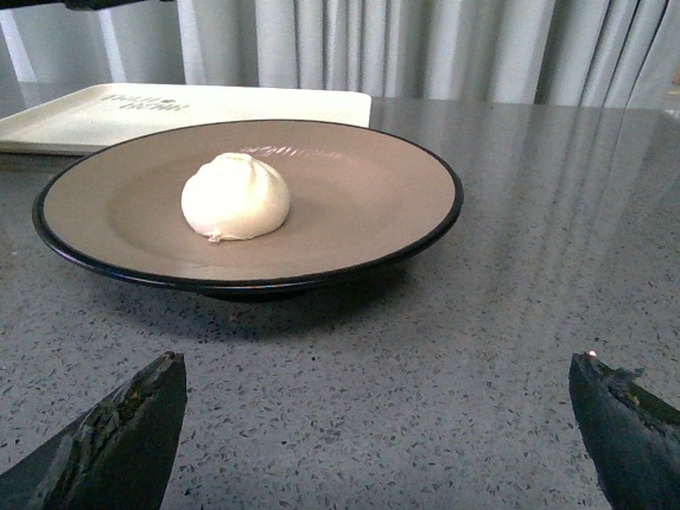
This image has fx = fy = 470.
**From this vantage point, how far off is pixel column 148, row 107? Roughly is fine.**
60 centimetres

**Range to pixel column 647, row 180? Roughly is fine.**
41 centimetres

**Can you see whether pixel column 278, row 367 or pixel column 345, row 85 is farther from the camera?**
Pixel column 345, row 85

